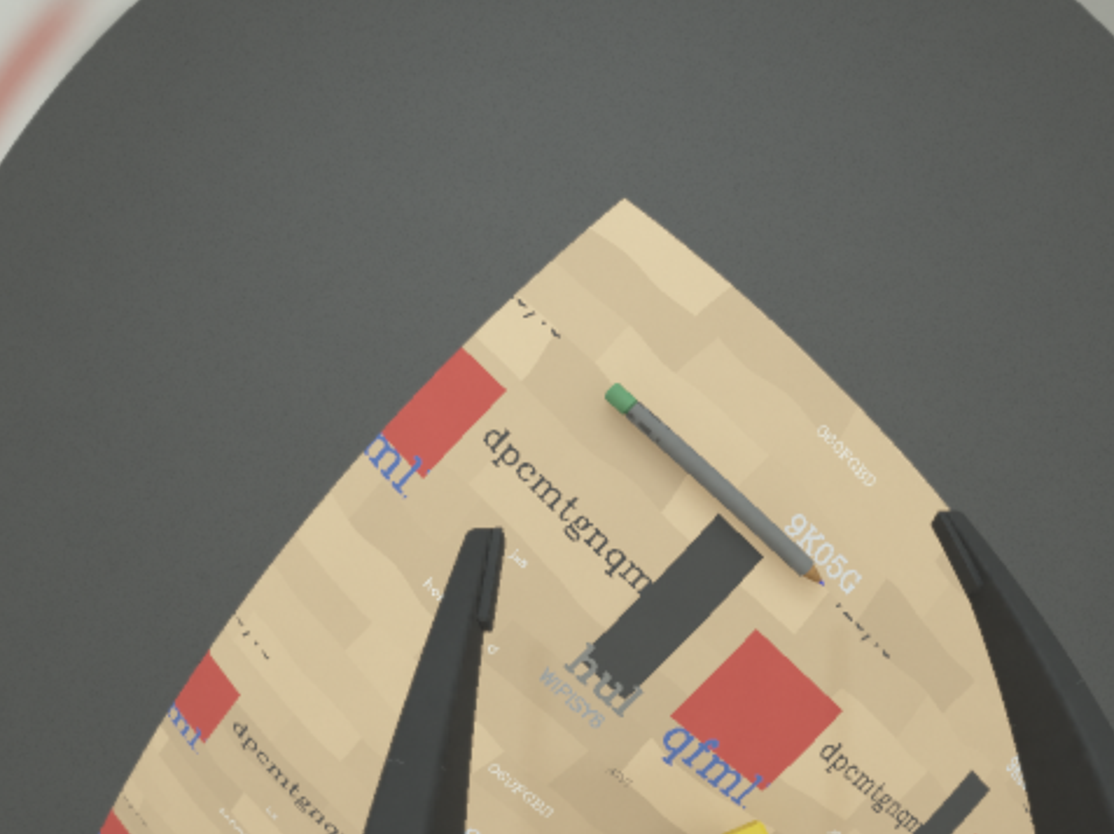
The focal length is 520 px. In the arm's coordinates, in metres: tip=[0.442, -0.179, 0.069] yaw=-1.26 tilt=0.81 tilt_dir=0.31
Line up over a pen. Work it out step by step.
Pen: at (713, 482)
Going straight down, the gripper lands at: (687, 523)
Error right in the image ~ 0.008 m
Error up in the image ~ 0.013 m
Image right, in the arm's axes = (cos(yaw), sin(yaw)) = (cos(-1.26), sin(-1.26)) = (0.306, -0.952)
Image up, in the arm's axes = (-sin(yaw), cos(yaw)) = (0.952, 0.306)
Move = error right * image right + error up * image up = 0.008 * (0.306, -0.952) + 0.013 * (0.952, 0.306) = (0.015, -0.004) m
Target = tip + move = (0.442, -0.179) + (0.015, -0.004) = (0.457, -0.183) m
Distance to move = sqrt(0.015**2 + (-0.004)**2) = 0.016 m
Lined up before moving (within 0.02 m)? 0.016 < 0.02, so yes
